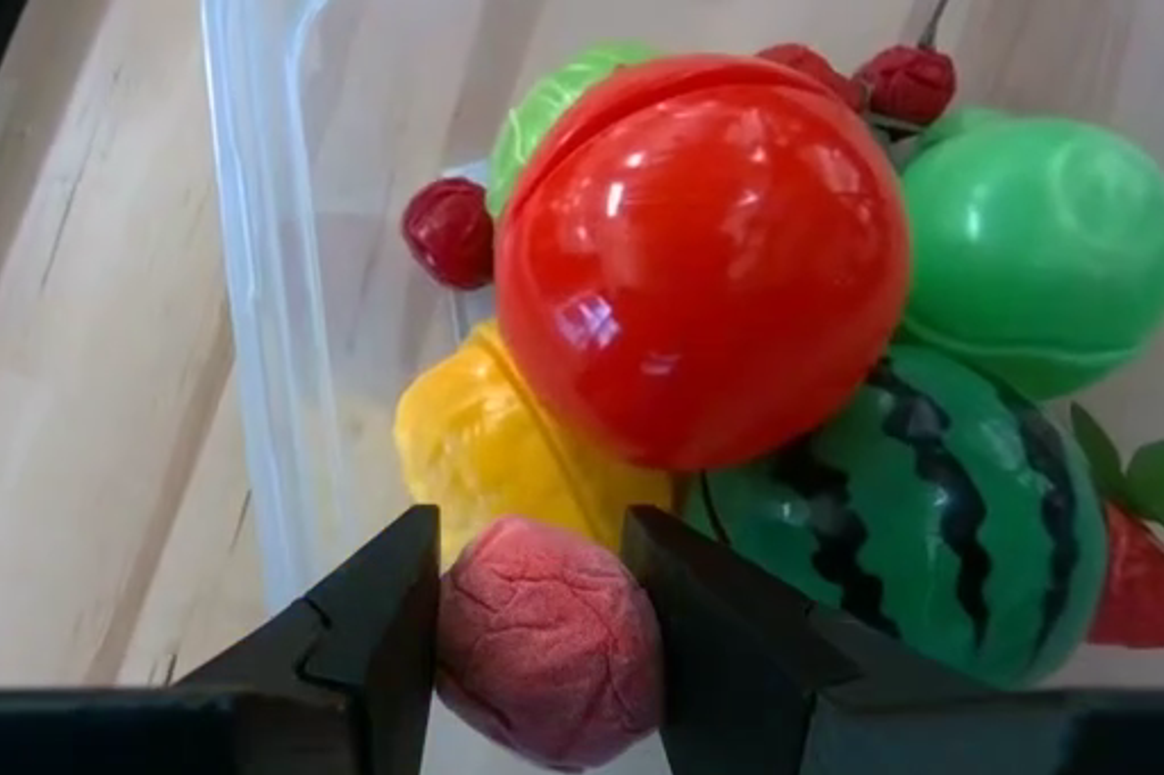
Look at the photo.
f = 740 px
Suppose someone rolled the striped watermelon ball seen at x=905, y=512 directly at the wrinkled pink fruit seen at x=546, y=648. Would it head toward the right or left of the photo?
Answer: left
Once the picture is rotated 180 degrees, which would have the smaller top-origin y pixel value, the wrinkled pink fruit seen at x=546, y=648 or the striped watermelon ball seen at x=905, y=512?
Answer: the wrinkled pink fruit
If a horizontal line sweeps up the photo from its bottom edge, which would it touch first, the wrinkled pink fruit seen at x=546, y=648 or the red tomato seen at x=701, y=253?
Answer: the wrinkled pink fruit
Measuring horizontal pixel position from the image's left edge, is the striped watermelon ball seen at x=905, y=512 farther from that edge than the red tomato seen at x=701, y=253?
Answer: yes
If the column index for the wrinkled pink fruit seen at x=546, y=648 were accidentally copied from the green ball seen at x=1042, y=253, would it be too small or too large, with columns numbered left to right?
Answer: too large
